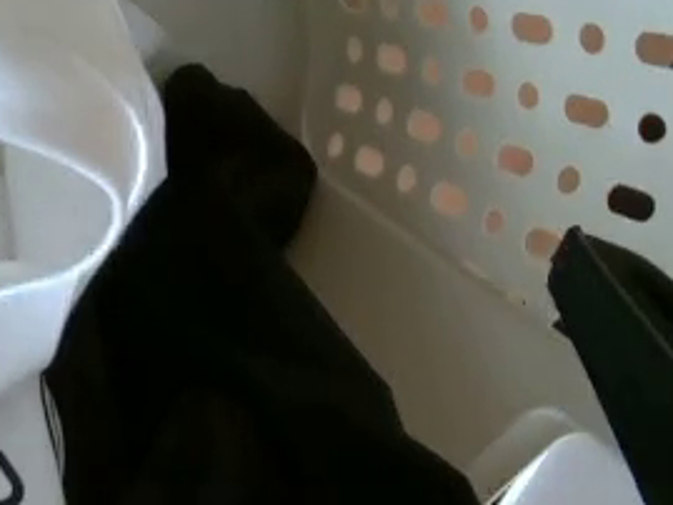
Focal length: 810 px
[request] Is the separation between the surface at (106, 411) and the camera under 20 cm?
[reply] nope
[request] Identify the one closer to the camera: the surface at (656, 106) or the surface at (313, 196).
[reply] The surface at (656, 106) is closer to the camera.
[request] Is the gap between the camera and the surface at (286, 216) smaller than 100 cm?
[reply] yep
